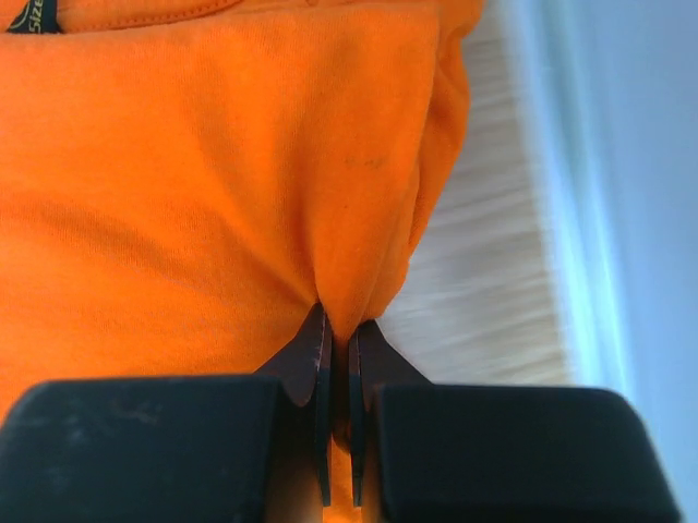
camera range to the spot at pixel (247, 356) ... 148 mm
the spot at pixel (498, 373) or the spot at pixel (378, 338) farther away ... the spot at pixel (498, 373)
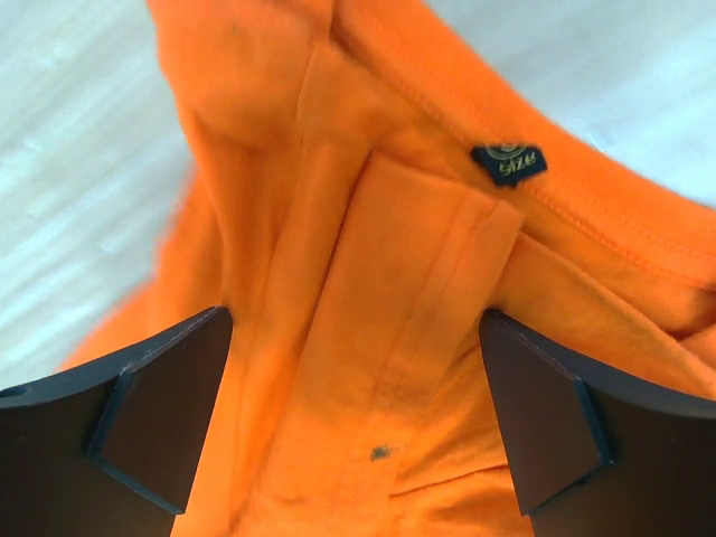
camera range to the spot at pixel (253, 119) ... 139 mm
the spot at pixel (520, 43) or the spot at pixel (628, 429) farther away ... the spot at pixel (520, 43)
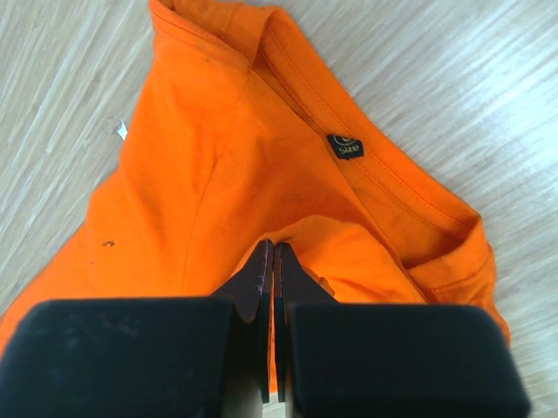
camera range to the spot at pixel (491, 259) ... 179 mm
the spot at pixel (459, 250) or the spot at pixel (90, 172) farther away ... the spot at pixel (90, 172)
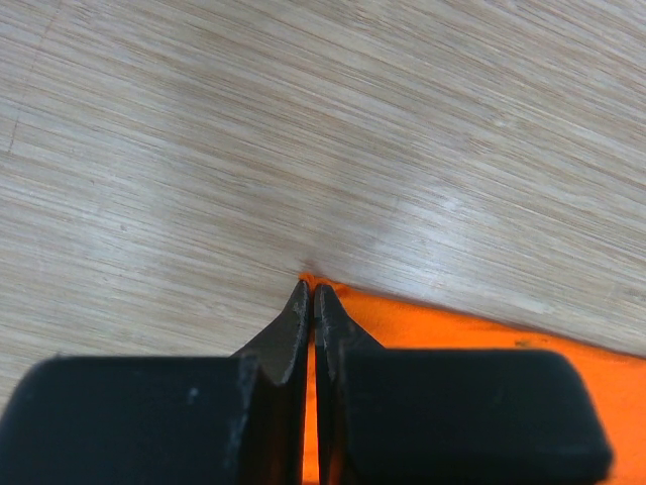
camera range to the spot at pixel (555, 228) ... 154 mm
the spot at pixel (213, 38) or the spot at pixel (591, 197) farther away ... the spot at pixel (591, 197)
